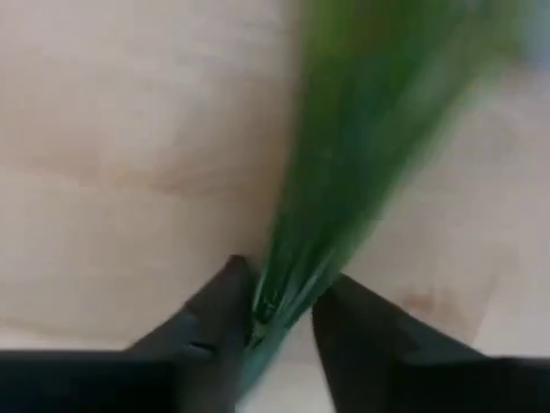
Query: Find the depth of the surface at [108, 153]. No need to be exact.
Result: approximately 0.10 metres
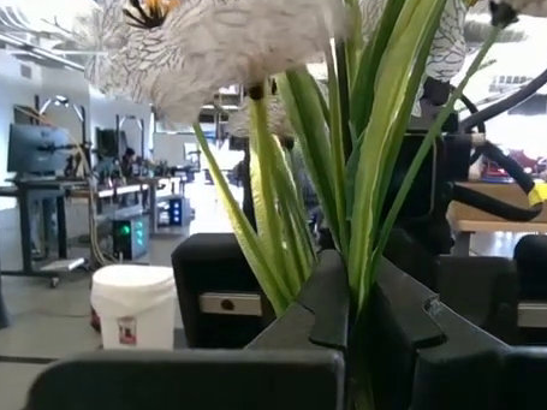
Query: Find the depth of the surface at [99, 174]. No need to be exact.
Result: approximately 4.69 metres
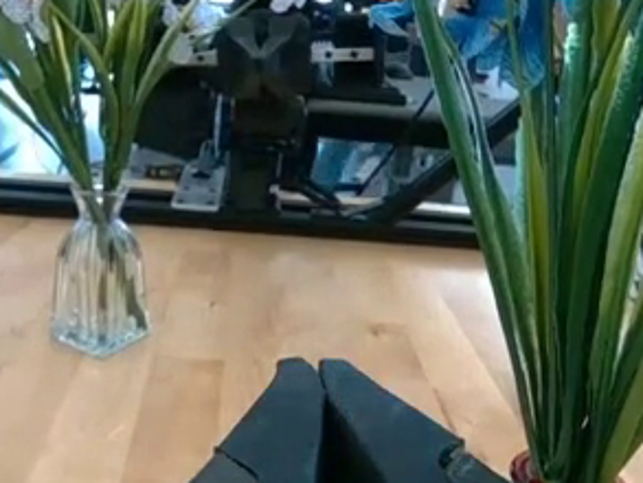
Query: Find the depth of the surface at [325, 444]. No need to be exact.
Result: approximately 0.09 metres
